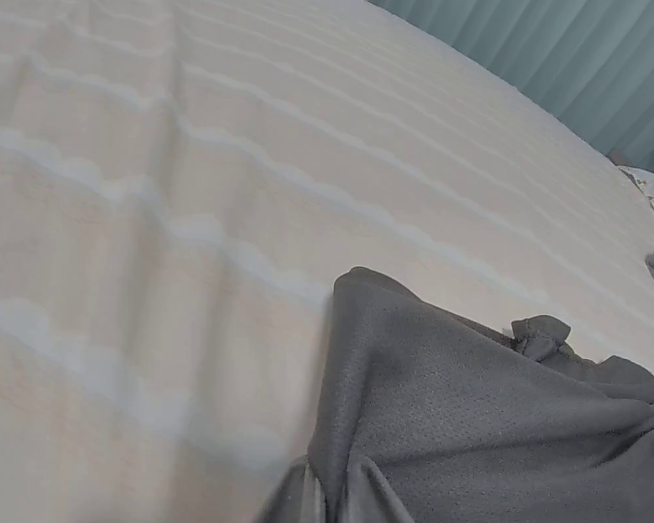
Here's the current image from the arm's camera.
When point [290, 200] and point [344, 56] are compared by camera distance, the farther is point [344, 56].
Point [110, 23] sits deeper in the scene than point [232, 408], by 0.142 m.
Point [378, 38] is at a depth of 0.585 m.
Between point [338, 260] and point [579, 47], the greater distance from the camera belongs to point [579, 47].
